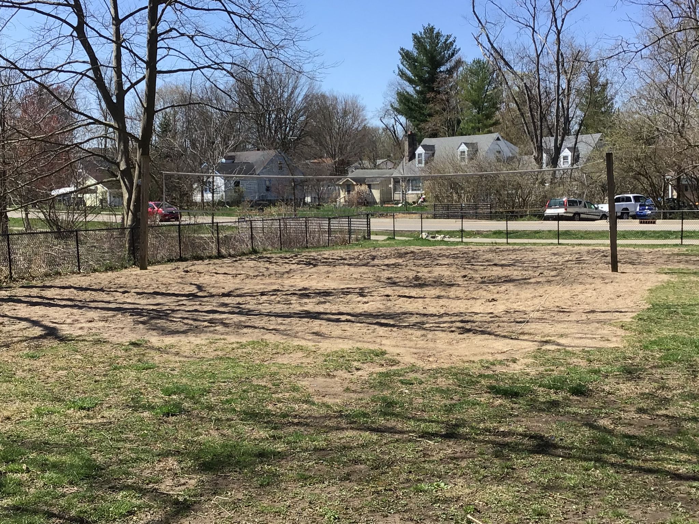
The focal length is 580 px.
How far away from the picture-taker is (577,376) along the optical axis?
6238 mm

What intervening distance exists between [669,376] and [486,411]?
2339mm

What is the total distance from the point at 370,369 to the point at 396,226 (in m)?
28.9

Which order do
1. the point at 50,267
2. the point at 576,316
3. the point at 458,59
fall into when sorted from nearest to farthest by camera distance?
the point at 576,316
the point at 50,267
the point at 458,59

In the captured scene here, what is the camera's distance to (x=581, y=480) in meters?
3.82

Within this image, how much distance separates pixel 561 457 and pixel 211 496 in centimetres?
247

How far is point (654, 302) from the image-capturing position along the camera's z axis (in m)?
10.3

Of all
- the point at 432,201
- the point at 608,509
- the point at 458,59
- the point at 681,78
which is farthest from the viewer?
the point at 458,59

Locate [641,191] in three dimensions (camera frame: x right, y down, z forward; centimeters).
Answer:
(1950, -473, 3866)

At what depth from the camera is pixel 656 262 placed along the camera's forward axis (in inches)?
635

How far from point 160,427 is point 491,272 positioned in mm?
11615

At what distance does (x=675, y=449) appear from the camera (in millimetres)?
4293

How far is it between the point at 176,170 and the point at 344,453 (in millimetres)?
46561

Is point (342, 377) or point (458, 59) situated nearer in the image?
point (342, 377)

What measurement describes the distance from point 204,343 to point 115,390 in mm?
2262

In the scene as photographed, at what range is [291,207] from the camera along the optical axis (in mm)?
29938

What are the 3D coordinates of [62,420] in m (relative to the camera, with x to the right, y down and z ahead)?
(-2.51, 1.39, 5.06)

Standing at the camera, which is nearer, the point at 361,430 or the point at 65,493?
the point at 65,493

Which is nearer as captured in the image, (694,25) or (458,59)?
(694,25)

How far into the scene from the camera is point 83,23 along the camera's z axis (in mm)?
15594

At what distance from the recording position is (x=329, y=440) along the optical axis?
4.61m

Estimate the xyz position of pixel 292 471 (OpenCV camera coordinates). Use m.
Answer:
(-0.40, 1.46, 4.03)

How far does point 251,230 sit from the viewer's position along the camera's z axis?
2183cm
